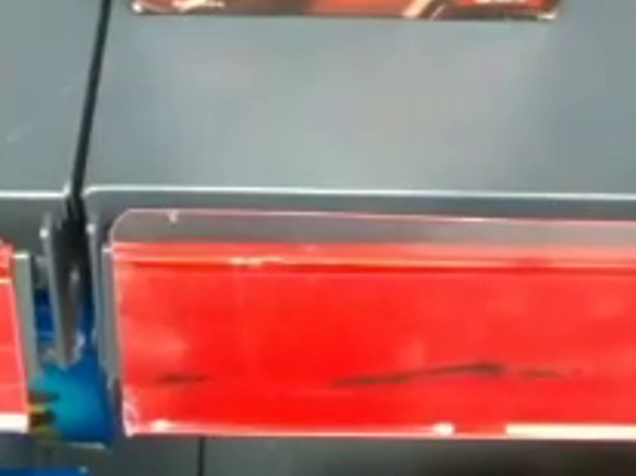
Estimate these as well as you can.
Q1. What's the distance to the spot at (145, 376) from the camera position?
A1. 18.5cm

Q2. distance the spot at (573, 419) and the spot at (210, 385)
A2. 6.9cm

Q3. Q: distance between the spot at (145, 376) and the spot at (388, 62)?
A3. 7.7cm

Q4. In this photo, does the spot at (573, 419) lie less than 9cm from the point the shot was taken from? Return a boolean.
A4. false

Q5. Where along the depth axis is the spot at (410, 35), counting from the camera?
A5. 20.3cm

